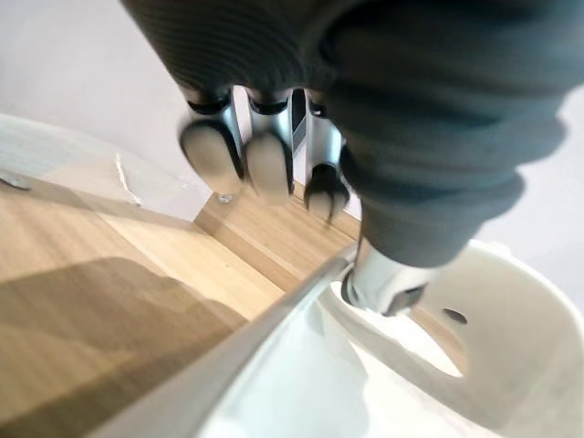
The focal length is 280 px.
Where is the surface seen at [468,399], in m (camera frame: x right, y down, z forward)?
(0.079, 0.081, 0.130)

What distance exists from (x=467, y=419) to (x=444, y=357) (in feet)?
0.119

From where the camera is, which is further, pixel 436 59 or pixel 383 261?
pixel 383 261

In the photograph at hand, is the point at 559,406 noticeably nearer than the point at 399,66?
No

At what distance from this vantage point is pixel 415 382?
5.19 inches

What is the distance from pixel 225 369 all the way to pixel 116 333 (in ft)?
0.097

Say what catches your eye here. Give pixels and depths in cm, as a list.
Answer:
- slipper (438, 365): 14.9 cm

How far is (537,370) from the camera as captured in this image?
0.376ft

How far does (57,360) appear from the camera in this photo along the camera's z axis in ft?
0.163

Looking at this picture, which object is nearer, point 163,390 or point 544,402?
point 163,390

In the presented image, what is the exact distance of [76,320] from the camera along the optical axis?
0.060 metres

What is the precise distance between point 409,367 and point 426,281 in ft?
0.276

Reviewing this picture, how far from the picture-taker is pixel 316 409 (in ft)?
0.288

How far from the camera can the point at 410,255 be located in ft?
0.229

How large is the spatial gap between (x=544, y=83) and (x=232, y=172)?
82 millimetres

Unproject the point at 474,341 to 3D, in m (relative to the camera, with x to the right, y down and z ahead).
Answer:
(0.087, 0.057, 0.137)

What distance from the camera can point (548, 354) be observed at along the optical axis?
0.370 ft

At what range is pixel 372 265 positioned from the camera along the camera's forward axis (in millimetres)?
82
